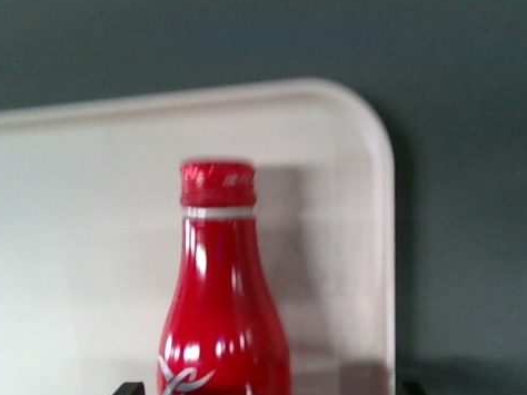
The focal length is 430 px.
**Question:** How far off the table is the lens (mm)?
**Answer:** 185

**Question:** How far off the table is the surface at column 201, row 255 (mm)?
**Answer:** 39

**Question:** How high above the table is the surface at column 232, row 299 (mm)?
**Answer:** 40

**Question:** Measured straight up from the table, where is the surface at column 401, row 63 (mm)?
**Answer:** 0

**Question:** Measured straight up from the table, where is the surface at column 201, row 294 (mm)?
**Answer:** 43

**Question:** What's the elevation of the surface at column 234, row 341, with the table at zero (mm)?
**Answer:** 45

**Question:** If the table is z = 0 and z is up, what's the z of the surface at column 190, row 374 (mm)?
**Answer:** 53

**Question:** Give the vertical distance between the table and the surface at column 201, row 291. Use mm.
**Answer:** 42

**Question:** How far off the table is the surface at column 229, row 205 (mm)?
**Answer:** 34

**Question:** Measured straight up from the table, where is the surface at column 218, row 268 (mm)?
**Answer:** 39

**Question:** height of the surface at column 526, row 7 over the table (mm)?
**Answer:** 0

